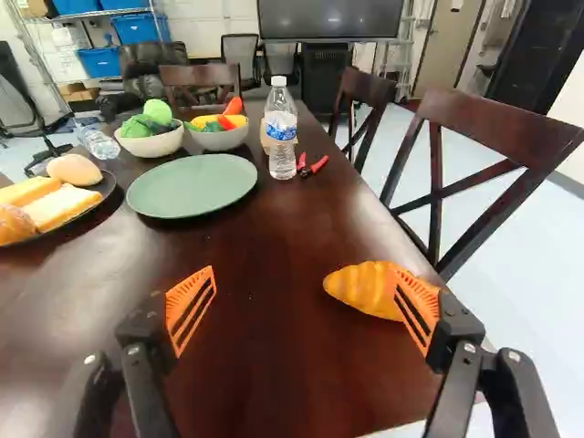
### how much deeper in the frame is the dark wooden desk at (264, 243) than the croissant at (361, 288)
About 10.2 cm

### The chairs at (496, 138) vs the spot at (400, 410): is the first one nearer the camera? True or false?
False

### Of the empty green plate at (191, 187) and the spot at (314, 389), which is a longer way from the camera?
The empty green plate at (191, 187)

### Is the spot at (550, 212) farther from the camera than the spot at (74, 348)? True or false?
True

